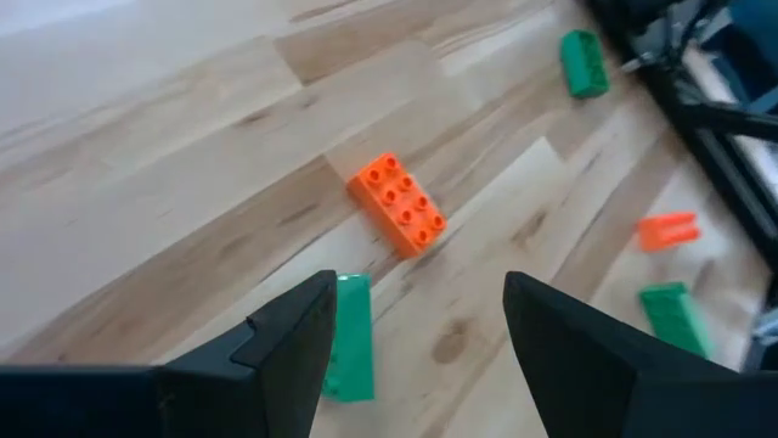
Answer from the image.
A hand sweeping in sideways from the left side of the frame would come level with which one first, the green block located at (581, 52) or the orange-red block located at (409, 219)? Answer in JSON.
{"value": "the orange-red block"}
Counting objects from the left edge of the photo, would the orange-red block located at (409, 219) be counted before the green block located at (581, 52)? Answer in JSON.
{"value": "yes"}
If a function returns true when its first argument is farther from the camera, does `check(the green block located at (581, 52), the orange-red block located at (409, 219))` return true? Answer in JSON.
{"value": "yes"}
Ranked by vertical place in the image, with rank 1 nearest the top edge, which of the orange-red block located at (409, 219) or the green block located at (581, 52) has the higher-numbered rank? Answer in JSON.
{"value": "the orange-red block"}
